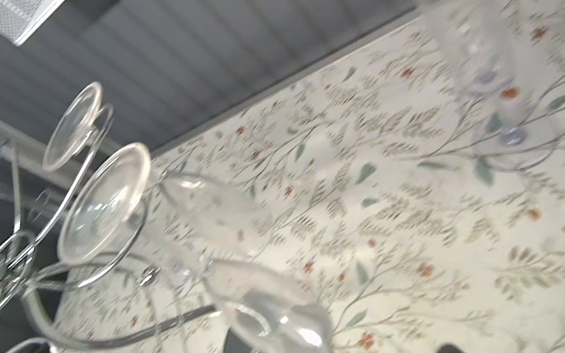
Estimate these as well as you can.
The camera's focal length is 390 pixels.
distance from camera to point (x=77, y=15): 58.9 centimeters
point (x=101, y=317) distance to camera: 70.9 centimeters
Distance (point (x=323, y=205), point (x=77, y=15)): 48.8 centimeters
point (x=408, y=242)-point (x=71, y=122) closer to camera: point (x=71, y=122)
